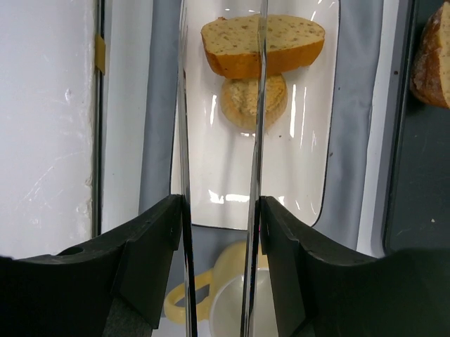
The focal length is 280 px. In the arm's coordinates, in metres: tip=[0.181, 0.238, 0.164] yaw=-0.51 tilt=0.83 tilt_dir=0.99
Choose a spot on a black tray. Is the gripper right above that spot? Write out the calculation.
Black tray: at (418, 212)
Going straight down, the gripper lands at: (215, 179)
Offset right in the image ~ 0.234 m
Offset up in the image ~ -0.040 m
Image right, in the arm's axes = (cos(yaw), sin(yaw)) = (cos(-0.51), sin(-0.51)) = (0.873, -0.488)
Image up, in the arm's axes = (-sin(yaw), cos(yaw)) = (0.488, 0.873)
Move = offset right * image right + offset up * image up = 0.234 * (0.873, -0.488) + (-0.040) * (0.488, 0.873) = (0.185, -0.149) m
Goal = tip + move = (0.181, 0.238) + (0.185, -0.149) = (0.366, 0.089) m
Distance to move = sqrt(0.185**2 + (-0.149)**2) = 0.238 m
Lined up (within 0.02 m)? 0.238 >= 0.02, so no
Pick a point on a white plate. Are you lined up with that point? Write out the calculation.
White plate: at (296, 142)
Going straight down, the gripper lands at: (215, 179)
Offset right in the image ~ 0.084 m
Offset up in the image ~ 0.040 m
Image right, in the arm's axes = (cos(yaw), sin(yaw)) = (cos(-0.51), sin(-0.51)) = (0.873, -0.488)
Image up, in the arm's axes = (-sin(yaw), cos(yaw)) = (0.488, 0.873)
Move = offset right * image right + offset up * image up = 0.084 * (0.873, -0.488) + 0.040 * (0.488, 0.873) = (0.093, -0.006) m
Goal = tip + move = (0.181, 0.238) + (0.093, -0.006) = (0.274, 0.232) m
Distance to move = sqrt(0.093**2 + (-0.006)**2) = 0.093 m
Lined up (within 0.02 m)? 0.093 >= 0.02, so no
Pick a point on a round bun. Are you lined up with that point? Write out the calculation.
Round bun: at (240, 93)
Going straight down, the gripper lands at: (215, 179)
Offset right in the image ~ 0.020 m
Offset up in the image ~ 0.082 m
Image right, in the arm's axes = (cos(yaw), sin(yaw)) = (cos(-0.51), sin(-0.51)) = (0.873, -0.488)
Image up, in the arm's axes = (-sin(yaw), cos(yaw)) = (0.488, 0.873)
Move = offset right * image right + offset up * image up = 0.020 * (0.873, -0.488) + 0.082 * (0.488, 0.873) = (0.057, 0.062) m
Goal = tip + move = (0.181, 0.238) + (0.057, 0.062) = (0.238, 0.300) m
Distance to move = sqrt(0.057**2 + 0.062**2) = 0.084 m
Lined up (within 0.02 m)? 0.084 >= 0.02, so no
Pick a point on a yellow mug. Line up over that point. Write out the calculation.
Yellow mug: at (230, 263)
Going straight down, the gripper lands at: (215, 179)
Offset right in the image ~ 0.010 m
Offset up in the image ~ -0.065 m
Image right, in the arm's axes = (cos(yaw), sin(yaw)) = (cos(-0.51), sin(-0.51)) = (0.873, -0.488)
Image up, in the arm's axes = (-sin(yaw), cos(yaw)) = (0.488, 0.873)
Move = offset right * image right + offset up * image up = 0.010 * (0.873, -0.488) + (-0.065) * (0.488, 0.873) = (-0.023, -0.062) m
Goal = tip + move = (0.181, 0.238) + (-0.023, -0.062) = (0.158, 0.176) m
Distance to move = sqrt((-0.023)**2 + (-0.062)**2) = 0.066 m
Already lined up (within 0.02 m)? 0.066 >= 0.02, so no
